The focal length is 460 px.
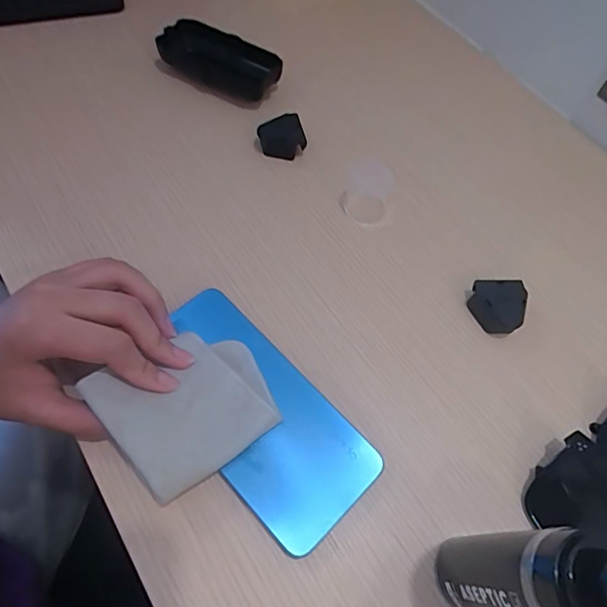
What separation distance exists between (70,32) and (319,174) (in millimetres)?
287

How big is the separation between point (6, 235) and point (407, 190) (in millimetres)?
304

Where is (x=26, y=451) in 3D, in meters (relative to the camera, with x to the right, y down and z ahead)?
(-0.302, 0.161, 0.499)

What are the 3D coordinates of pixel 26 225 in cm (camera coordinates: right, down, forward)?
(-20.2, -5.7, 33.5)

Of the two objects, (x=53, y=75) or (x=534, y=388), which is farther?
(x=53, y=75)

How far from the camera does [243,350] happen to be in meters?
0.290

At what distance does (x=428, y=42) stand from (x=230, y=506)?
453mm

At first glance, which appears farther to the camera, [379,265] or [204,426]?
[379,265]

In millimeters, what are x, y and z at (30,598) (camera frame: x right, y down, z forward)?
(-248, 268, 416)

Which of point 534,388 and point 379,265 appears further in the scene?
point 379,265

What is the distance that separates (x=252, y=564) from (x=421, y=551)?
0.309ft

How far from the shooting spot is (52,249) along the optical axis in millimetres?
331

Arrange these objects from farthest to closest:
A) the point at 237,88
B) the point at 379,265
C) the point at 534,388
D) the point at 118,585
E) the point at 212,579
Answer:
the point at 118,585 → the point at 237,88 → the point at 379,265 → the point at 534,388 → the point at 212,579

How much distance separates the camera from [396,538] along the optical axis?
0.258m

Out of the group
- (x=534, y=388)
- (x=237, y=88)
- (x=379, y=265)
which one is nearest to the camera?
(x=534, y=388)

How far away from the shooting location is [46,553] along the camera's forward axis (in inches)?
19.60

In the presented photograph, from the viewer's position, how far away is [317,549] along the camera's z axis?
0.249 m

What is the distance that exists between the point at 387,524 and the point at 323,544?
3.8cm

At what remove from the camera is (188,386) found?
271mm

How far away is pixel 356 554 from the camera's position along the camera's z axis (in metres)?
0.251

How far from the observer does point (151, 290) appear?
27.7 cm

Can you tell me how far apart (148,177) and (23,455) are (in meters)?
0.346

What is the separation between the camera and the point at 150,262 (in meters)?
0.328
